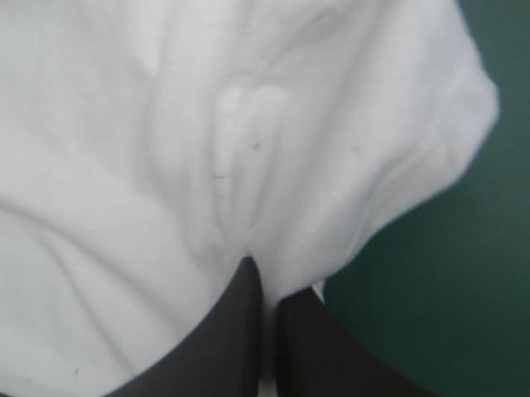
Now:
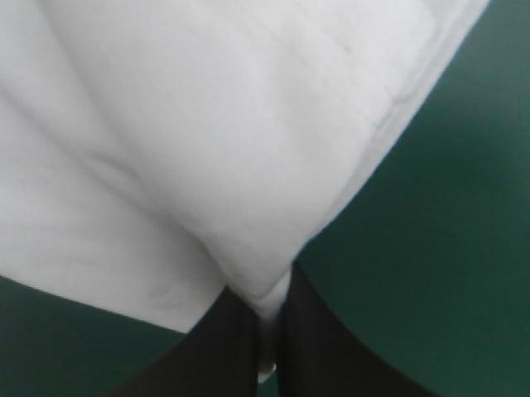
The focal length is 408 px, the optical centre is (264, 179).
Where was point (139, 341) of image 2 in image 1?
out of view
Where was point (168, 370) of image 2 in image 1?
on the gripper
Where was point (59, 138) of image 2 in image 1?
[126, 357]
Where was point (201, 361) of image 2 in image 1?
on the gripper
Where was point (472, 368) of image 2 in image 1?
out of view
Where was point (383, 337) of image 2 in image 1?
out of view
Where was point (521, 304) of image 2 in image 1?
out of view
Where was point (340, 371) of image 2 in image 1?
on the gripper
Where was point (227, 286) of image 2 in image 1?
on the gripper
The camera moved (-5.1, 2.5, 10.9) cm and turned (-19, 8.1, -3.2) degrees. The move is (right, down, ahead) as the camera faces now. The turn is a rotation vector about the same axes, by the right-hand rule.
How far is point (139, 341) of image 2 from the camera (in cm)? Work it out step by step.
In image 1: out of view, so can't triangulate
Depth by eye ~ 14.4 cm
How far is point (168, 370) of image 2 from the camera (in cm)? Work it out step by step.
In image 1: it moves with the camera, so can't triangulate
Depth by eye ~ 6.5 cm
